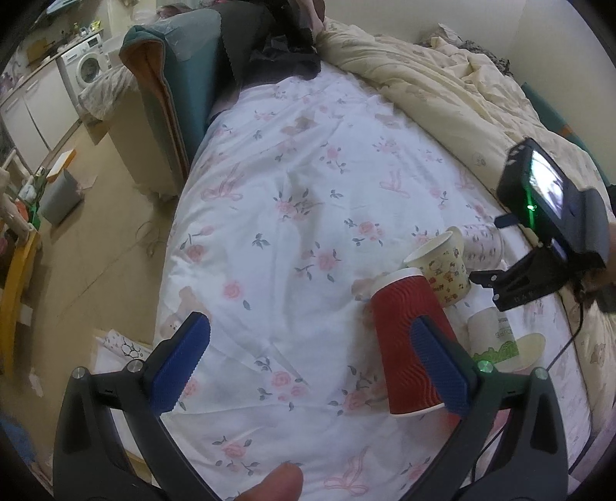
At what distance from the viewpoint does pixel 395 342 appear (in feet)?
0.591

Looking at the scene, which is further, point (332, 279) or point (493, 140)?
point (493, 140)

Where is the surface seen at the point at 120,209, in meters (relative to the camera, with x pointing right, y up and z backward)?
(-0.836, 0.169, -0.793)

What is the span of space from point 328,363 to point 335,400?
0.038 meters

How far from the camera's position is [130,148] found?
51.1 cm

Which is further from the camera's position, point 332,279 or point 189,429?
point 332,279

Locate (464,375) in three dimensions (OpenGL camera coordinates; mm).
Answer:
(53, -44, -60)

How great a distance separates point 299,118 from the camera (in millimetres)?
362

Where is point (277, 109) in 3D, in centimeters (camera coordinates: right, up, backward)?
(-5.7, 24.1, -36.4)

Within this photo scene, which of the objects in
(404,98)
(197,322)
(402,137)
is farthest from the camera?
(404,98)

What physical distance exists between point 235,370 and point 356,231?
0.671 feet

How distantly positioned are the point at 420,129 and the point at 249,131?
36.4 centimetres

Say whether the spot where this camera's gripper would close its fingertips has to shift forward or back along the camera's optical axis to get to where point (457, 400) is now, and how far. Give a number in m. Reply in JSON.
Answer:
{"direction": "back", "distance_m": 0.073}

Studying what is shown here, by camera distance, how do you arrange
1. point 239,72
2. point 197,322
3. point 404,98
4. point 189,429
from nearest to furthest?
point 197,322
point 189,429
point 239,72
point 404,98

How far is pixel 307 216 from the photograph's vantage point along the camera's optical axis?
28.1 centimetres

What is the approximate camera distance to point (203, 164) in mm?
286

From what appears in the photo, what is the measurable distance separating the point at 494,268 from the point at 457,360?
257 mm

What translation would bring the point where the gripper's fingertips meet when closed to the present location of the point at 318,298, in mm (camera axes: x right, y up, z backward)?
(9, -18, -107)

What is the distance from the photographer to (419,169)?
0.362 m

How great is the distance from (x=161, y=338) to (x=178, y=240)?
0.111 metres

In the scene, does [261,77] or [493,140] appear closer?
[493,140]

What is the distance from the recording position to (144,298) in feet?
2.125

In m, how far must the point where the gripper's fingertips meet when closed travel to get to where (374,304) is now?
0.107

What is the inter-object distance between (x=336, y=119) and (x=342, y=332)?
0.350 meters

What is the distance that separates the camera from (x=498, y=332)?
0.607 ft

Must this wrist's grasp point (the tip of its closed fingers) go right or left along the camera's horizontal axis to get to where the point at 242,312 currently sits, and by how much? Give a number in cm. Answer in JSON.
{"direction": "left", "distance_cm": 6.3}

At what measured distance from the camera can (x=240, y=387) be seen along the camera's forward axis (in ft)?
0.592
